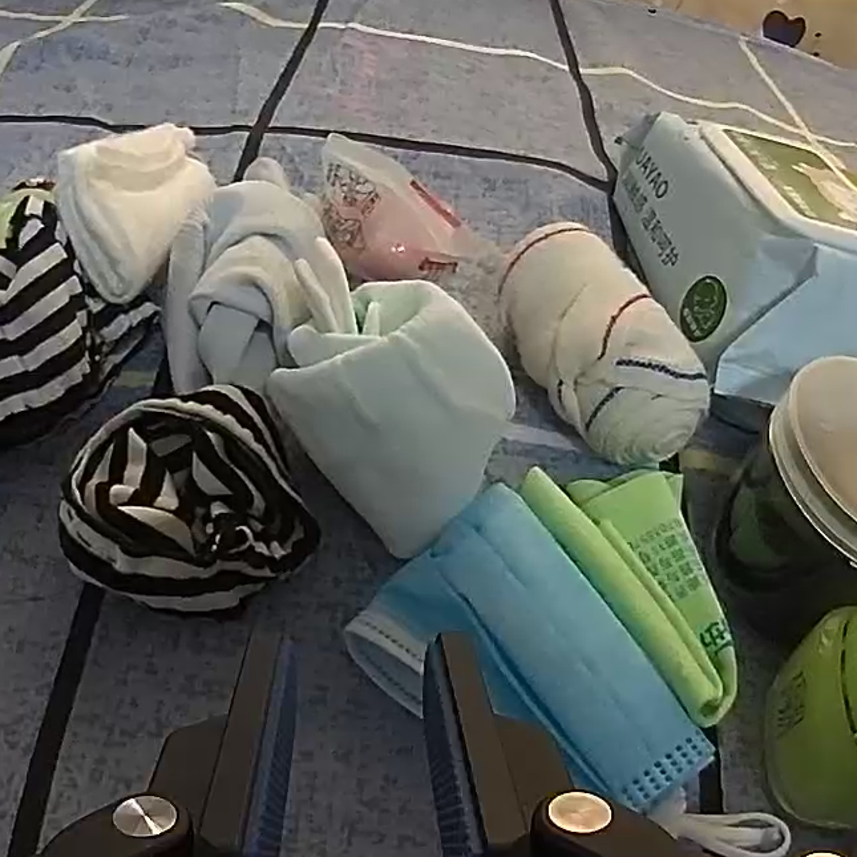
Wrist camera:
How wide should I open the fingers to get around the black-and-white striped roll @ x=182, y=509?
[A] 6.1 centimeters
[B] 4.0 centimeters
[A] 6.1 centimeters
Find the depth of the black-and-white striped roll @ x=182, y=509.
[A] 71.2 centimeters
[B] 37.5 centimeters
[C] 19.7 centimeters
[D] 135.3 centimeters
[C] 19.7 centimeters
